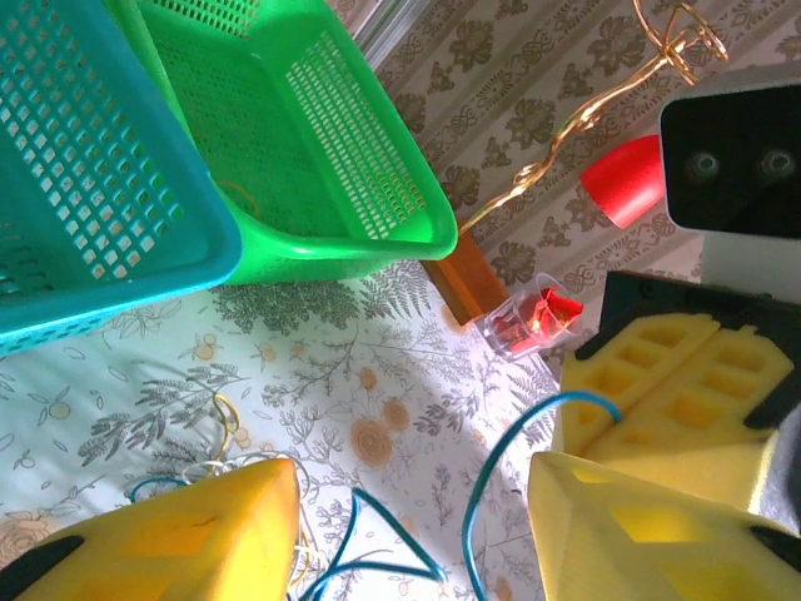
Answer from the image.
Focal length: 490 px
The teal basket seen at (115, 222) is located 25.6 cm from the end effector's fingertips.
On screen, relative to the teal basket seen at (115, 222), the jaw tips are lower.
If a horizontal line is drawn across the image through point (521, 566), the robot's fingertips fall above it.
